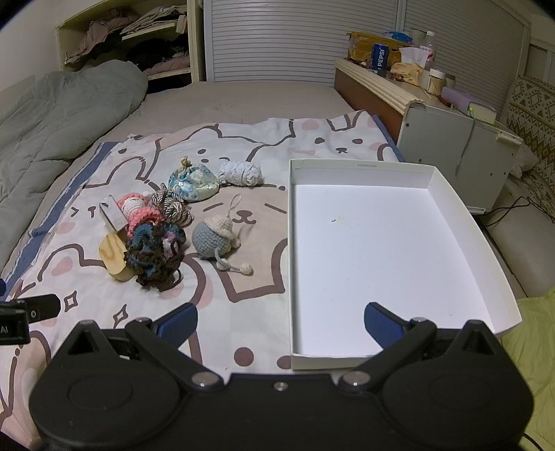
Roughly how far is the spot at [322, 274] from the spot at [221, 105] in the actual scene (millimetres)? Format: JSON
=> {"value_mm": 751}
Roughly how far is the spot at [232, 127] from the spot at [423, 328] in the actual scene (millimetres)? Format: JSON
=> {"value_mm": 670}
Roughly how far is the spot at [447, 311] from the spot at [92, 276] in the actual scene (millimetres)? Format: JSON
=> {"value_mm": 491}
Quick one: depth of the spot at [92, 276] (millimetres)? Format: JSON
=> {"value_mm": 305}
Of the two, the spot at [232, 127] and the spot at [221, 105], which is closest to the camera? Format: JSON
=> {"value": "spot at [232, 127]"}
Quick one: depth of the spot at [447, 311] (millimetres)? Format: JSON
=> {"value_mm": 260}
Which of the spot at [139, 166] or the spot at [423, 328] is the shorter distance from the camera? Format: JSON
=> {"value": "spot at [423, 328]"}
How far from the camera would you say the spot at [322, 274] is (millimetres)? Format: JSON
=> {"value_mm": 308}
